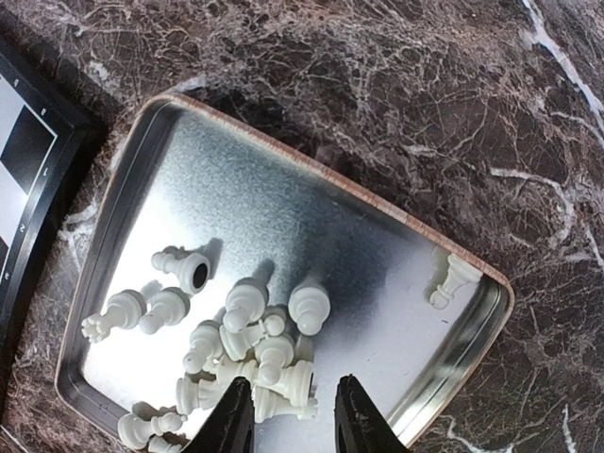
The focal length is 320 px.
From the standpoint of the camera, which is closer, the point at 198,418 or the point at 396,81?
the point at 396,81

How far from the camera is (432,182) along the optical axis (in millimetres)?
119

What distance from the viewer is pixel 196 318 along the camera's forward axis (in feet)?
0.43

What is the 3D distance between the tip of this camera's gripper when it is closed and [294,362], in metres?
0.03

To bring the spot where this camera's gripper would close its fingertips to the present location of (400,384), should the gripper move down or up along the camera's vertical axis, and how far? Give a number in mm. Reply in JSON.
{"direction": "down", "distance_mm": 19}

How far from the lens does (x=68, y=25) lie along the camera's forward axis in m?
0.12

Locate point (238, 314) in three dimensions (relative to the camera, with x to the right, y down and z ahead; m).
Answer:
(-0.020, 0.032, 0.114)

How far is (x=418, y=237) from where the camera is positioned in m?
0.12

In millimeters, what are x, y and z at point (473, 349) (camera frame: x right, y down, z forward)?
(77, 52, 116)

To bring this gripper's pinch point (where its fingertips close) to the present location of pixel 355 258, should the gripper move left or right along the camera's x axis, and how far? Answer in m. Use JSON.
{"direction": "right", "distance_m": 0.024}

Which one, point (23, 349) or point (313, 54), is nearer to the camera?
point (313, 54)

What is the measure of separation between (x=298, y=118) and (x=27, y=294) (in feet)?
0.55

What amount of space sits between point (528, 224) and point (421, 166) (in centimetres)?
5.9

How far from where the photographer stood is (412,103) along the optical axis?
0.12 m

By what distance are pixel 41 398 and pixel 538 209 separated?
0.992 feet

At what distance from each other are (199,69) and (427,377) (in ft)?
0.54

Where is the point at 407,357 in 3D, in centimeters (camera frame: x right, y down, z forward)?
(5.0, 5.7, 12.8)

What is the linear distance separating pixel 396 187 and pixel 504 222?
5.2cm

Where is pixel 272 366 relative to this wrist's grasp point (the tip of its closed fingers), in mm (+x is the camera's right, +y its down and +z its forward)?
(-9, 3, 25)

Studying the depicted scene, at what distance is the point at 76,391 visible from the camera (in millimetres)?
137

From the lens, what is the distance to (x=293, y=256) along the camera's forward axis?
12.5cm

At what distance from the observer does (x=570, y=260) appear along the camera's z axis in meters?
0.12

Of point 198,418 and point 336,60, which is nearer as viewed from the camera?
point 336,60

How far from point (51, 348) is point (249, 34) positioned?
0.636ft

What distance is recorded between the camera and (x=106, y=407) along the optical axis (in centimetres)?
14.1
